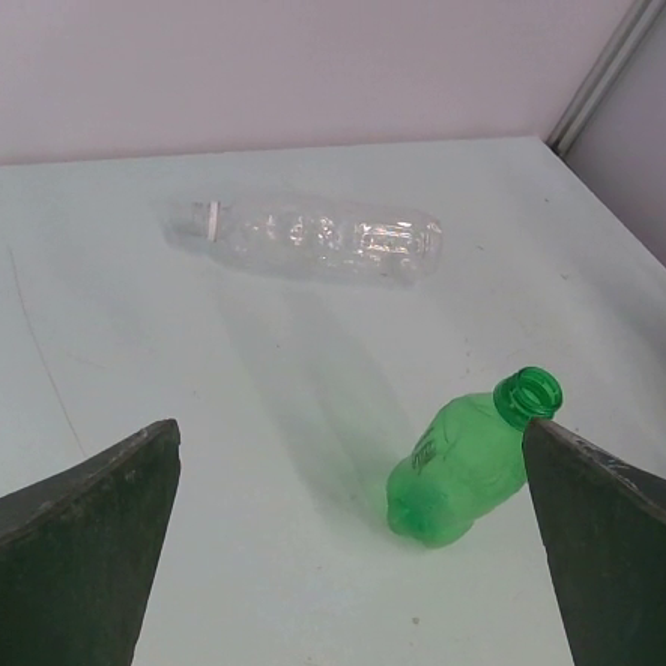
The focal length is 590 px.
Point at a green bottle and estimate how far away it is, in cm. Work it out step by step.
Pixel: (462, 465)
Edges: (433, 421), (518, 489)
Size in the image = sqrt((518 - 433)**2 + (489 - 421)**2) = 109 px
True size ~ 5.8 cm
Depth = focal length * true size / size in the image = 590 * 5.8 / 109 = 31.4 cm
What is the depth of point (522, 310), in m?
0.57
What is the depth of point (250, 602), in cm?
33.7
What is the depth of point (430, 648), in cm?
35.3
